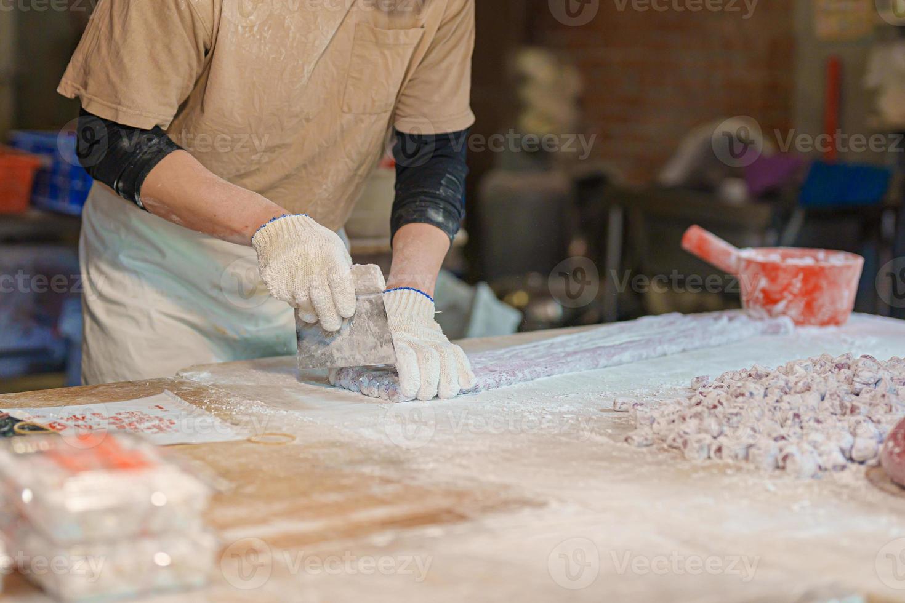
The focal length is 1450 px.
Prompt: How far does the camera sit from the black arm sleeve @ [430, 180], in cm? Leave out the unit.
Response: 224.1

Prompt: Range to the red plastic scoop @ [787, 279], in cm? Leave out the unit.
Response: 235.5

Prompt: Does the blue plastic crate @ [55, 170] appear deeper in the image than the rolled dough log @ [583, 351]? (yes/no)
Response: Yes.

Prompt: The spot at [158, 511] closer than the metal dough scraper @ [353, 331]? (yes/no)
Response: Yes.

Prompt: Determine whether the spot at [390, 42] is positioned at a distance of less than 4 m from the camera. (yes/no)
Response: Yes.

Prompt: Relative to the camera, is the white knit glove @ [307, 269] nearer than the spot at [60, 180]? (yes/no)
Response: Yes.

